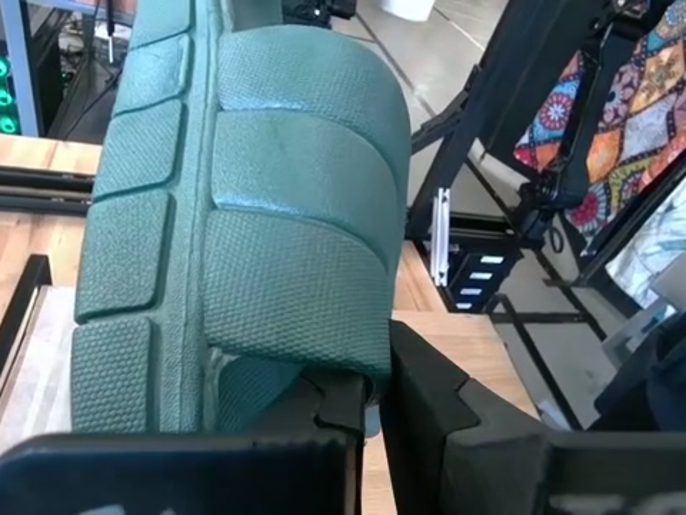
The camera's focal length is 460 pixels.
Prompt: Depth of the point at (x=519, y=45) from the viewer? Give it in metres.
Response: 0.58 metres.

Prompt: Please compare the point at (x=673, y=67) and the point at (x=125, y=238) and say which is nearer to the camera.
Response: The point at (x=125, y=238).

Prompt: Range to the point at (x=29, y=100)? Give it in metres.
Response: 1.60 metres.

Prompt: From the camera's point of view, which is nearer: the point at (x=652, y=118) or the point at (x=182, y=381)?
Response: The point at (x=182, y=381).

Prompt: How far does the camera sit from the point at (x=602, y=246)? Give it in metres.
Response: 2.53 metres.

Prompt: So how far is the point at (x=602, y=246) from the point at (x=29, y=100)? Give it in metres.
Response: 2.73 metres.

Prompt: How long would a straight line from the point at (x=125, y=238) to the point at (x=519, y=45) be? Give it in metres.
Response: 0.61 metres.

